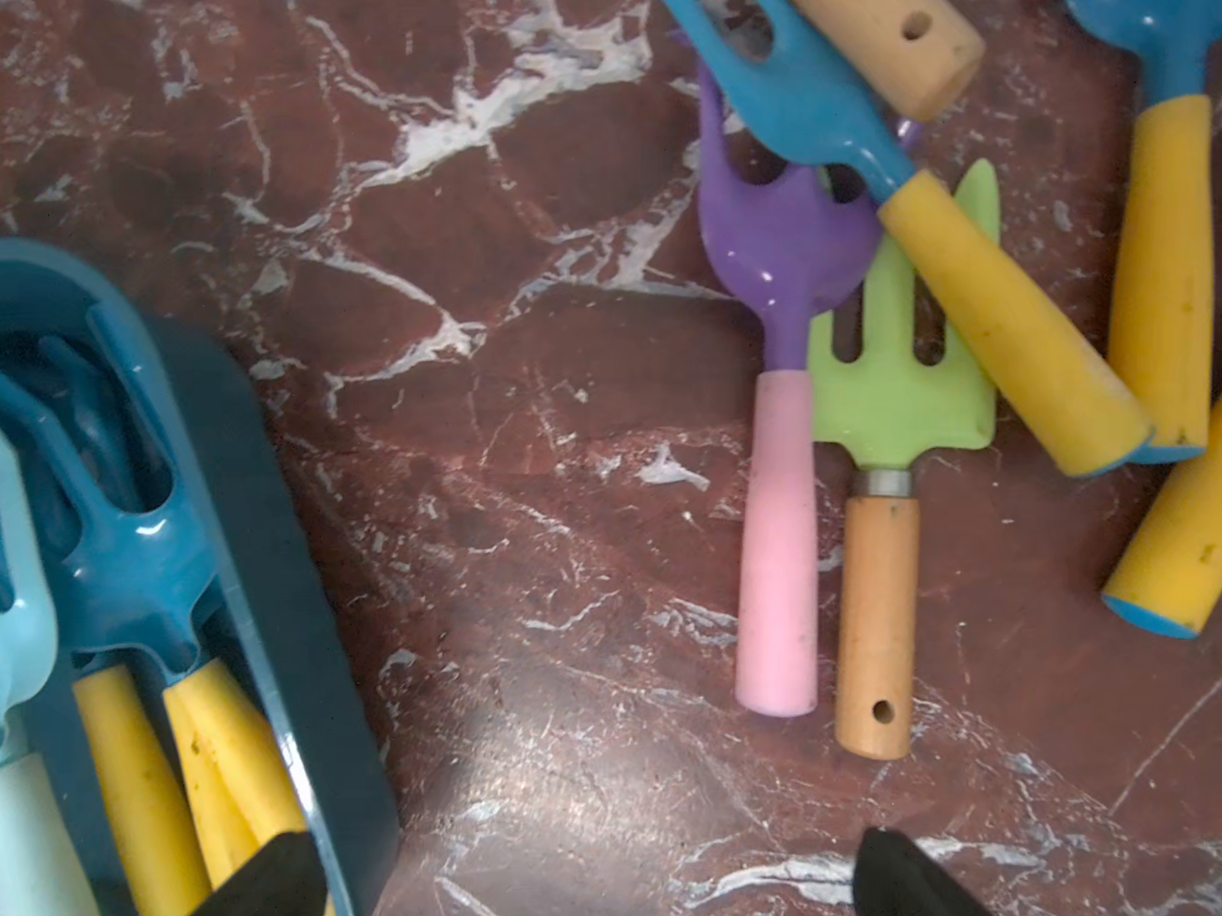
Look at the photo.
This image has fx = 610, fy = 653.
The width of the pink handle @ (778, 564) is 2 cm.
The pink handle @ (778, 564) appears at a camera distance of 20 cm.
